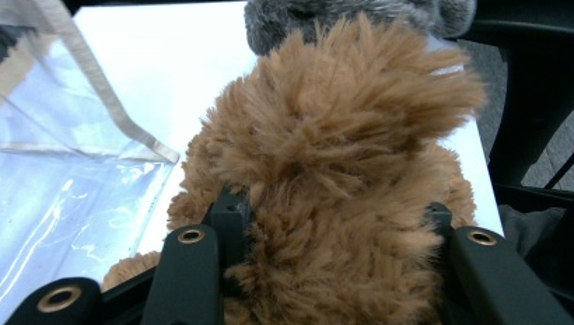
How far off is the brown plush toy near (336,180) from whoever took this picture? Roughly 7.8 centimeters from the viewpoint.
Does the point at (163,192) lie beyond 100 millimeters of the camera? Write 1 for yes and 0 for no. 1
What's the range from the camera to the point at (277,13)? It's about 19.5 centimeters away.
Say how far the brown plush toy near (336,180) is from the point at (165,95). Around 29.4 centimeters.
